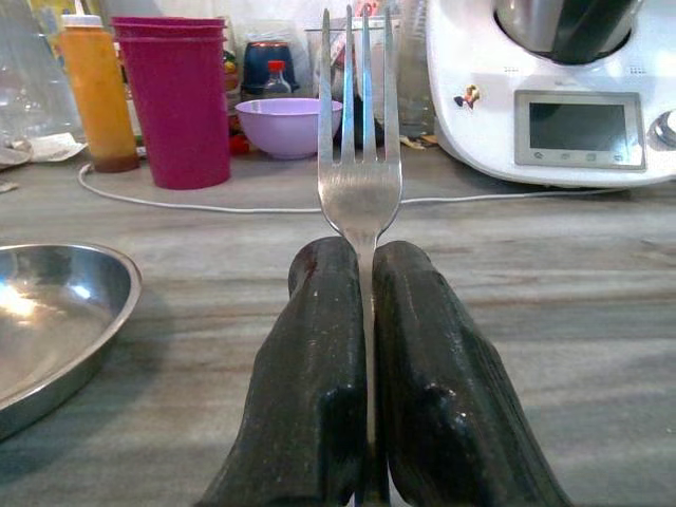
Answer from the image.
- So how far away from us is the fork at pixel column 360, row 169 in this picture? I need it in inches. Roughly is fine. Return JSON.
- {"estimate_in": 5}
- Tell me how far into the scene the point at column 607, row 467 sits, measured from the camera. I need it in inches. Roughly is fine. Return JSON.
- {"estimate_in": 6}
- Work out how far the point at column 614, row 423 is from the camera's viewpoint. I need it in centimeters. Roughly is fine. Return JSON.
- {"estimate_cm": 18}
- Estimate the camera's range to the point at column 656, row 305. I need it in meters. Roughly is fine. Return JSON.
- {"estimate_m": 0.26}
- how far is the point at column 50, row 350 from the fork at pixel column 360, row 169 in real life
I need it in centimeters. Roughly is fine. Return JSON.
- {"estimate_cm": 19}
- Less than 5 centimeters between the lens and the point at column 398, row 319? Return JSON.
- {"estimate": false}
